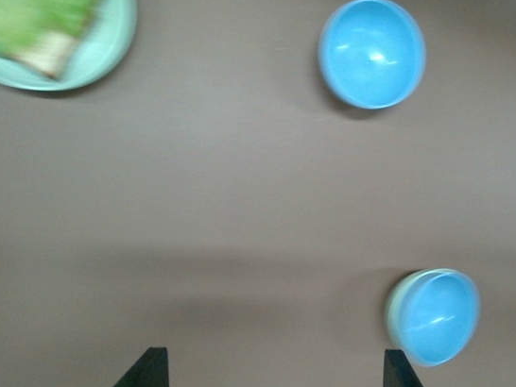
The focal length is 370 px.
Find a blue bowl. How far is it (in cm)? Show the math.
Pixel: (371, 47)
Opposite edges: (318, 53), (424, 53)
Size in the image = 424 - 318 = 106 px
Real size ≈ 14.6 cm
Distance from the camera = focal length × real size / size in the image = 370 × 14.6 / 106 = 51.0 cm
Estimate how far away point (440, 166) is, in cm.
55.9
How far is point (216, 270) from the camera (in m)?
0.500
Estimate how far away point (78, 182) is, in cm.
44.9
